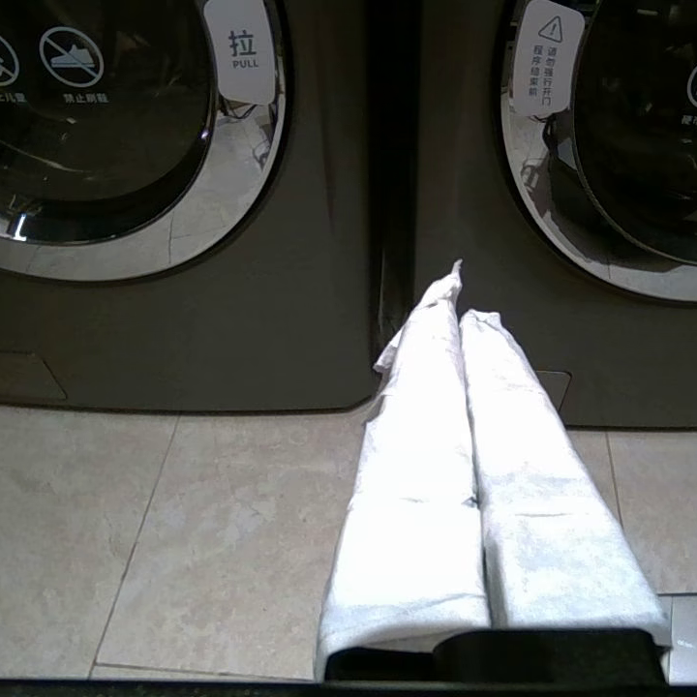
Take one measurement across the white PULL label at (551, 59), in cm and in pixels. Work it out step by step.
Real size ≈ 5.3 cm
Opposite edges: (514, 53), (573, 64)
Size in pixels = √((573 - 514)² + (64 - 53)²) = 60 px
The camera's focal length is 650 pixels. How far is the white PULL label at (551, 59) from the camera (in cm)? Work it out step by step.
Distance = focal length × real size / size in pixels = 650 × 5.3 / 60 = 57.4 cm
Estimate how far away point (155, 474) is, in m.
0.948
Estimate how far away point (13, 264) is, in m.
0.748
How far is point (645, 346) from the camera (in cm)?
84.6
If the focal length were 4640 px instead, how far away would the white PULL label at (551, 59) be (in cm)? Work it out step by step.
Distance = focal length × real size / size in pixels = 4640 × 5.3 / 60 = 409.9 cm
